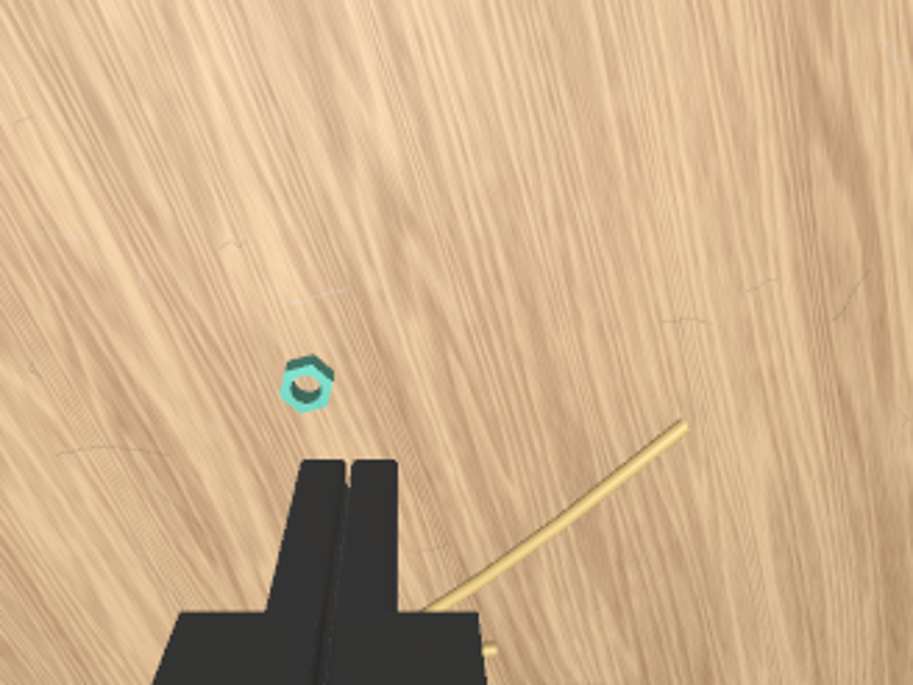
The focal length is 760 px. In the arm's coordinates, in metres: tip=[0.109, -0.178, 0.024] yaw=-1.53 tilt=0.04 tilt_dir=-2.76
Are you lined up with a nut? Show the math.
Nut: at (307, 396)
Going straight down, the gripper lands at: (362, 361)
Error right in the picture ≈ -0.015 m
Error up in the picture ≈ -0.008 m
Picture right, in the arm's axes = (cos(yaw), sin(yaw)) = (cos(-1.53), sin(-1.53)) = (0.041, -0.999)
Picture up, in the arm's axes = (-sin(yaw), cos(yaw)) = (0.999, 0.041)
Move = error right · picture right + error up · picture up = -0.015 · (0.041, -0.999) + (-0.008) · (0.999, 0.041) = (-0.009, 0.015) m
New position = tip + move = (0.109, -0.178) + (-0.009, 0.015) = (0.100, -0.163) m
Length of the move = √((-0.009)² + 0.015²) = 0.017 m
Lined up (within 0.02 m)? 0.017 < 0.02, so yes
